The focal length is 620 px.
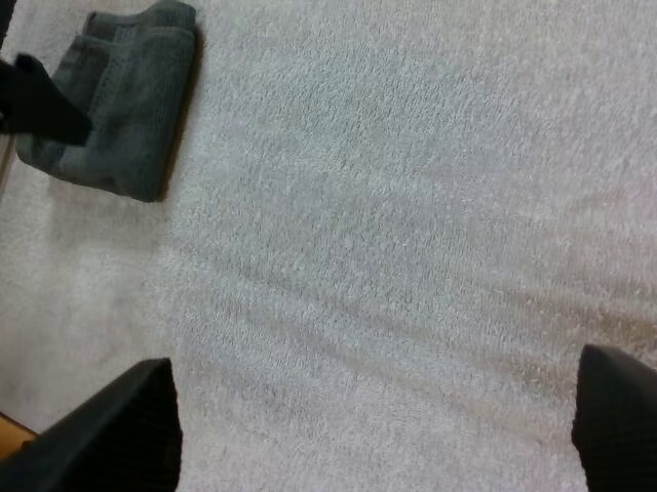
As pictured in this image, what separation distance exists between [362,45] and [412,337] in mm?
218

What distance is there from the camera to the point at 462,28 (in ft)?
1.402

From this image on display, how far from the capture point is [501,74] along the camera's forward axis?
1.339ft

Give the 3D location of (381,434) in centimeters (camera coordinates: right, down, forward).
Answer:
(2.9, 11.3, 39.5)

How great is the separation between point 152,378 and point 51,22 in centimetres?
62.9

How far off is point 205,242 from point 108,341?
11.6cm

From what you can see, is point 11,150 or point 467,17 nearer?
point 467,17

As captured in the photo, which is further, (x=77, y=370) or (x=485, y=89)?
(x=77, y=370)

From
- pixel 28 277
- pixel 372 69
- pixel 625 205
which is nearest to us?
pixel 625 205

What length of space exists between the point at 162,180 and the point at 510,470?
342 millimetres

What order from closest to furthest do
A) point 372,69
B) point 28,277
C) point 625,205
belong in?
point 625,205
point 372,69
point 28,277

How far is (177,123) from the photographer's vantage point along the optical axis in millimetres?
521

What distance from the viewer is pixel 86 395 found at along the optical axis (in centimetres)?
50.9

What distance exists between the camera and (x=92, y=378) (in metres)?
0.508

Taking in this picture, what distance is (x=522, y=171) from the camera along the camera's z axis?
1.276 feet

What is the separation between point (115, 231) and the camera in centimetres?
52.7

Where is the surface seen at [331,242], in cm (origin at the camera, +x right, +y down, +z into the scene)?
(-0.4, -0.9, 43.9)

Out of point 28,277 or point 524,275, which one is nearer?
point 524,275

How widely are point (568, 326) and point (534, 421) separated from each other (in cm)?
5.7

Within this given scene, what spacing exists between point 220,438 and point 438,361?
6.66 inches

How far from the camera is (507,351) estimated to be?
370 mm

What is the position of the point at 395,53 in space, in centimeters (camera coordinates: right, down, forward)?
(4.2, -14.4, 44.7)

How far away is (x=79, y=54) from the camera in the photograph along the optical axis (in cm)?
54.9
